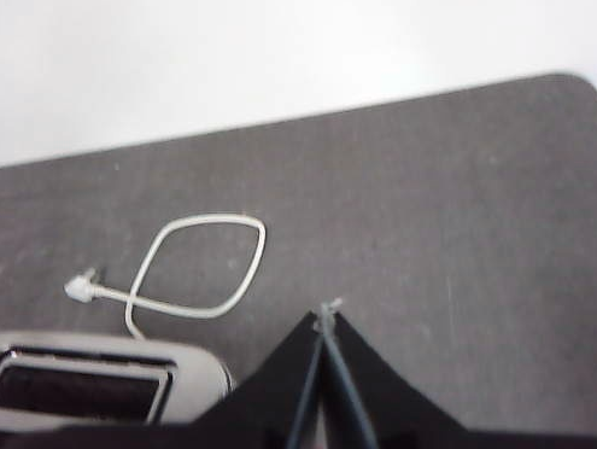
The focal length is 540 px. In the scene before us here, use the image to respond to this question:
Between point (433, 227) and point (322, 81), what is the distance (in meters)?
0.299

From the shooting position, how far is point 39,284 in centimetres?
76.0

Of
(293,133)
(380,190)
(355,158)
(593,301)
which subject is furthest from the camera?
(293,133)

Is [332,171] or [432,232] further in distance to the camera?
[332,171]

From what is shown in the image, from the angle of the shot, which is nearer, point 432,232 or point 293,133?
point 432,232

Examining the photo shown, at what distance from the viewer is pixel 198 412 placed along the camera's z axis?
1.349ft

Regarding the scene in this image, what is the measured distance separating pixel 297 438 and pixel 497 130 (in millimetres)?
776

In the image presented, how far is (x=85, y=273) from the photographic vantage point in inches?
29.66

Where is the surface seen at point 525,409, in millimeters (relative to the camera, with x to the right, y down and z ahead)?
(227, 186, 537)

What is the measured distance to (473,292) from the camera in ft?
2.060

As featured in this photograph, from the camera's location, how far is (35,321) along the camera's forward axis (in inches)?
28.35

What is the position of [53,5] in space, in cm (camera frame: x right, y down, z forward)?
(-32.0, -28.8, 73.4)

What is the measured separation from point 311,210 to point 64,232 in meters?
0.361

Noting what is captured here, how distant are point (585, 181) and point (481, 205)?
0.140 meters

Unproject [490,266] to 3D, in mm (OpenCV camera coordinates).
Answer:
(232, 50, 645)

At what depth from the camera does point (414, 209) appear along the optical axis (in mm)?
723

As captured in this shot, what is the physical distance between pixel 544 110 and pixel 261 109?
1.434ft

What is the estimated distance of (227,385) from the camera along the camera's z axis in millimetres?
426

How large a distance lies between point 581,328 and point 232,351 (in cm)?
39.1

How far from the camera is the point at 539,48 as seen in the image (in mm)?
791

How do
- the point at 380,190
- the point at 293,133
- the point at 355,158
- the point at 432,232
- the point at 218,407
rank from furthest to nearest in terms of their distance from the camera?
the point at 293,133 → the point at 355,158 → the point at 380,190 → the point at 432,232 → the point at 218,407

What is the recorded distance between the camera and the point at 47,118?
87.6cm

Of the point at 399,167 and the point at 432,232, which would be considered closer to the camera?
the point at 432,232
